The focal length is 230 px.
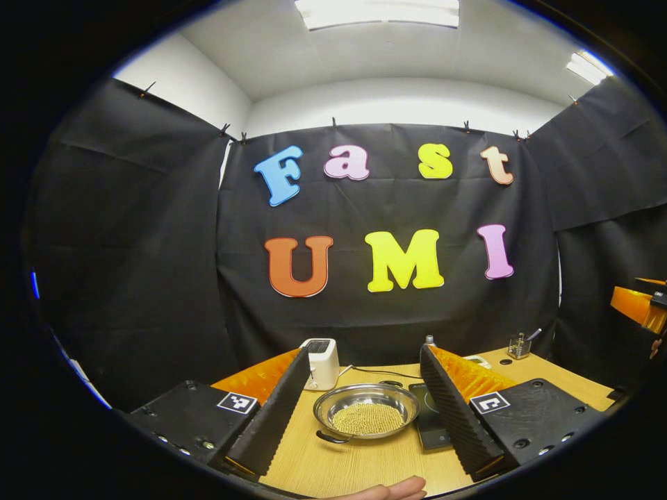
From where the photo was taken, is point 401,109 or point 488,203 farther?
point 401,109

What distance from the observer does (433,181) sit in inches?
36.95

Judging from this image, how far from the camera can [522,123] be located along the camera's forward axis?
1.070 meters

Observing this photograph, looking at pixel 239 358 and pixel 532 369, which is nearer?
pixel 532 369

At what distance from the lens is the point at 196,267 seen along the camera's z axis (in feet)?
2.694

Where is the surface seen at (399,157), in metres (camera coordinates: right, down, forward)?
(0.310, -0.526, 0.977)

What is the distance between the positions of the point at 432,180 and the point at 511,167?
0.531 m

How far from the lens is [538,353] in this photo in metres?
0.598

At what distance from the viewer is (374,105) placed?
4.330 feet

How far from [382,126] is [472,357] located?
1315 millimetres

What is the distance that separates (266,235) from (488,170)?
1.193 m

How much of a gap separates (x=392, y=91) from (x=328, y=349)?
2.004m

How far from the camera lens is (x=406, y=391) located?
45.0cm

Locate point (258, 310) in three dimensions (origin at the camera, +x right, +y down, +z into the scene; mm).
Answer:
(-342, 301, 925)

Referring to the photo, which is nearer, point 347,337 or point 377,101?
point 347,337

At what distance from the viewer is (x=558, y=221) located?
0.679m

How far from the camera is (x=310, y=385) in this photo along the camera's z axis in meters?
0.558
